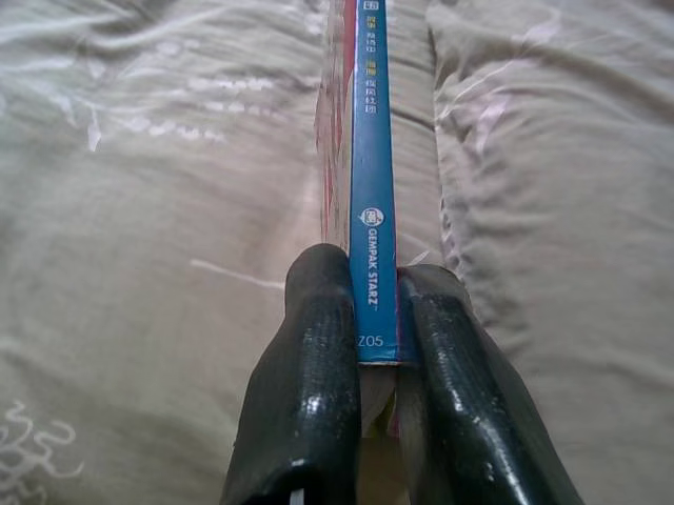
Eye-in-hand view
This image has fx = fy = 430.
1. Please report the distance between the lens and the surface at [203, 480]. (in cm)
Close to 18.4 centimetres.
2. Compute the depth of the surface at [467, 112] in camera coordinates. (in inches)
11.9 inches.
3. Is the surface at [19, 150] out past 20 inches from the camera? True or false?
false
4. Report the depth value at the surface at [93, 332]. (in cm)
Looks like 19.4 centimetres.
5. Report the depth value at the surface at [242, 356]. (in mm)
Roughly 204 millimetres from the viewpoint.
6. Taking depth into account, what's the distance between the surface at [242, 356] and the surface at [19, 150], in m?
Approximately 0.179 metres.
